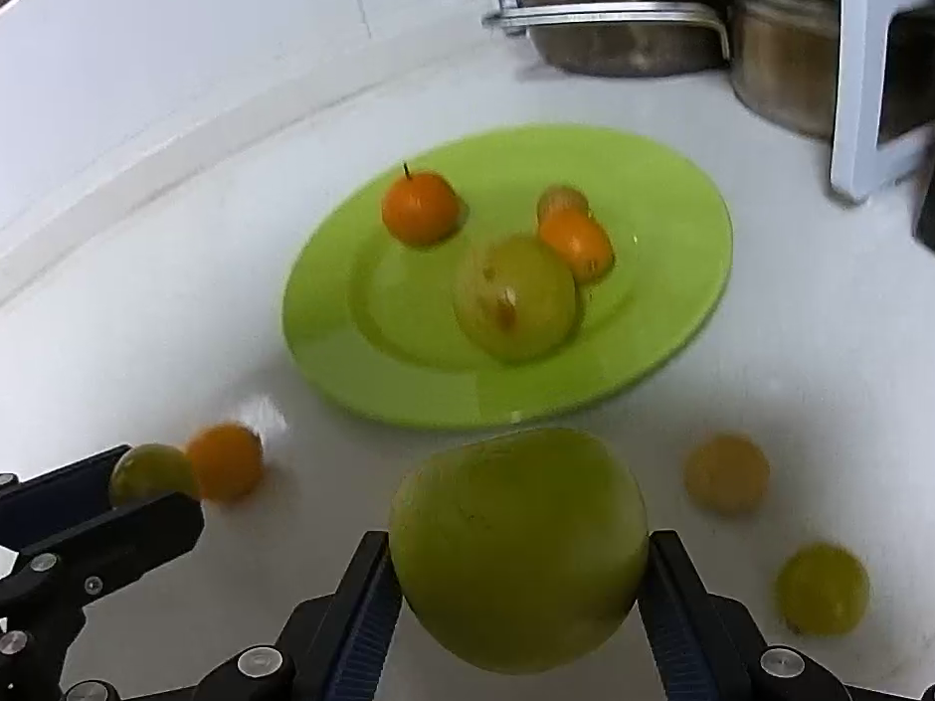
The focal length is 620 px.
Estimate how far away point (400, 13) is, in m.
0.493
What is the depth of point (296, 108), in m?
0.497
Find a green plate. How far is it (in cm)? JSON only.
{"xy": [374, 335], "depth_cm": 27.7}
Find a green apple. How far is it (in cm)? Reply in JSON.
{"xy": [518, 541], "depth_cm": 9.4}
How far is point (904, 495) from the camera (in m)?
0.183
